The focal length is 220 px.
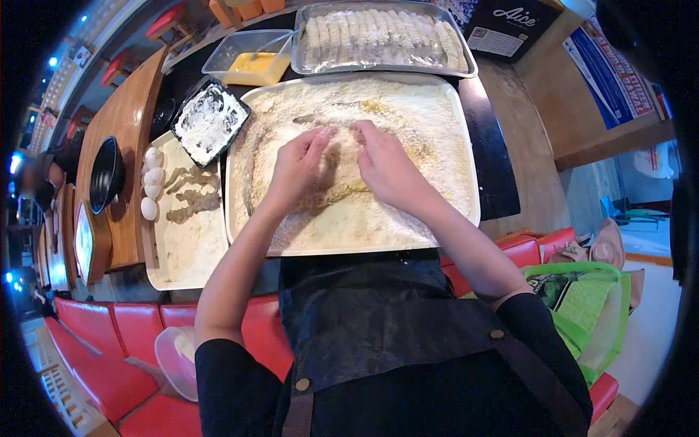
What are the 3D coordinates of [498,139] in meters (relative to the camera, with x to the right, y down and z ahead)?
(0.287, -0.174, 0.323)

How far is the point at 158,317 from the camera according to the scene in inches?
23.65

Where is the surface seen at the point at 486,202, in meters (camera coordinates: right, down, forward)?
(0.237, -0.049, 0.323)

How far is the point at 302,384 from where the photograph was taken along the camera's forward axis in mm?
184

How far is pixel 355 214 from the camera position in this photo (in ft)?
1.103

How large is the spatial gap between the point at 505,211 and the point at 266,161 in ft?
1.396

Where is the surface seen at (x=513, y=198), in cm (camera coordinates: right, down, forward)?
(30.7, -6.1, 32.4)

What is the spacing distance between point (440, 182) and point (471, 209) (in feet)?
0.226

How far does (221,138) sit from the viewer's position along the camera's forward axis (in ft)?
1.085

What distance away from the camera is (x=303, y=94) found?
331mm

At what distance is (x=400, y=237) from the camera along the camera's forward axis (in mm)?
322

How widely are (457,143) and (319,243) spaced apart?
0.282 meters

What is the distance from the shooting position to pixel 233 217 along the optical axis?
1.141ft

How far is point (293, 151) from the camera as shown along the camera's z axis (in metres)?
0.267

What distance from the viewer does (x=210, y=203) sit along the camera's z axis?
0.343m
